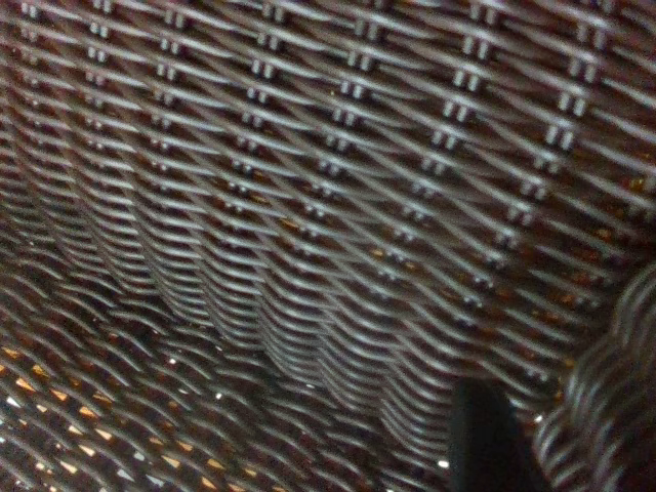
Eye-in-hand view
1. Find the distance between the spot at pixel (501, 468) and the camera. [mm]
91 millimetres
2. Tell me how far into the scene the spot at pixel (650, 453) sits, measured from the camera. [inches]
4.6 inches
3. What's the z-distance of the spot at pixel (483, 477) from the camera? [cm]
8.9 centimetres
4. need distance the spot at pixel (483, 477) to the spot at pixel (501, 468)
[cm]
0.4 centimetres
